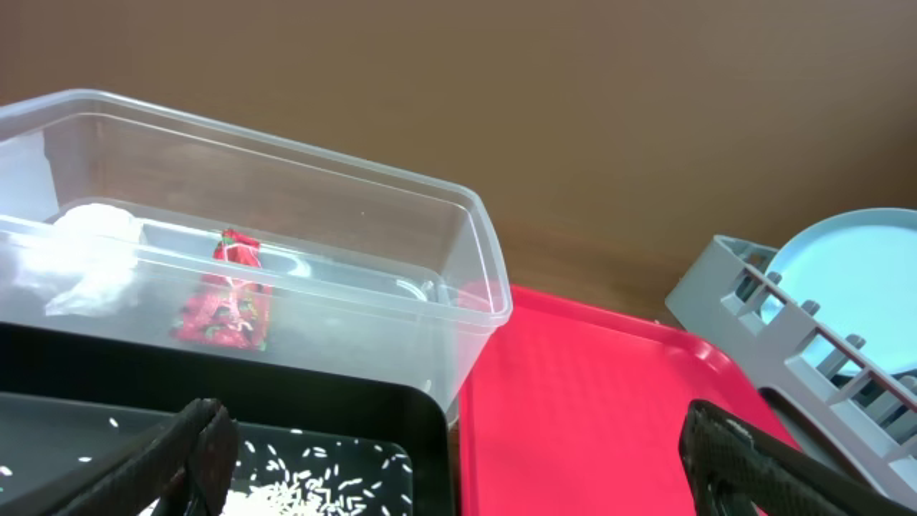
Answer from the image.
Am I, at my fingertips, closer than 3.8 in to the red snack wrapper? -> no
